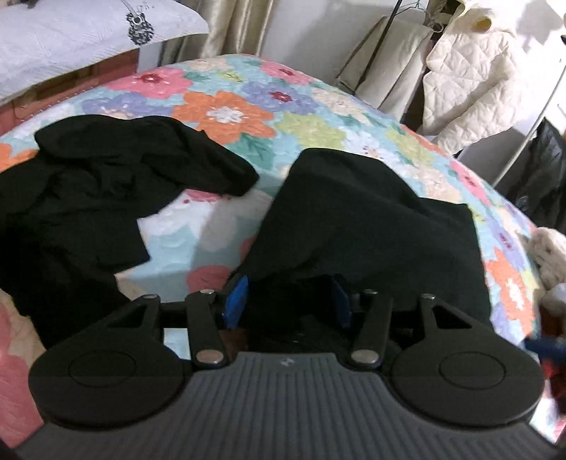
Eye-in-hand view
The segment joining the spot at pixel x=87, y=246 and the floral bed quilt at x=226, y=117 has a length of 27.9 centimeters.
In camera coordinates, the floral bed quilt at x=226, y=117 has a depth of 36.1 centimeters.
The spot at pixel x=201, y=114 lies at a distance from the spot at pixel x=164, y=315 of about 32.9 centimeters.
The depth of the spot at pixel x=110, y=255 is 15.8 centimeters.
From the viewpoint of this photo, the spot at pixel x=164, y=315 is 8.9 centimeters away.
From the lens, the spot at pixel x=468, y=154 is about 111.6 centimeters away.
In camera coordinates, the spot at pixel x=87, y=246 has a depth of 14.8 centimeters.
